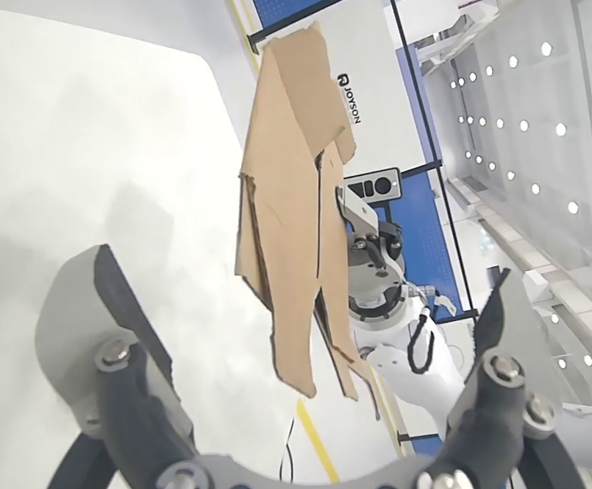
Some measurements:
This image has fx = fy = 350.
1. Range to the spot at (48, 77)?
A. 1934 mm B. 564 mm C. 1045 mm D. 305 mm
D. 305 mm
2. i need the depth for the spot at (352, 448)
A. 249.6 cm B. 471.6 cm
A. 249.6 cm
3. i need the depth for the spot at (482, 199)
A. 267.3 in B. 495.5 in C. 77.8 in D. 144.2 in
A. 267.3 in
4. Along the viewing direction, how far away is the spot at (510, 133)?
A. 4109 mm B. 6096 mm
B. 6096 mm
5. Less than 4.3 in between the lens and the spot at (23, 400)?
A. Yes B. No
B. No
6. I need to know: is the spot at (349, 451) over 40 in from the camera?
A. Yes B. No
A. Yes
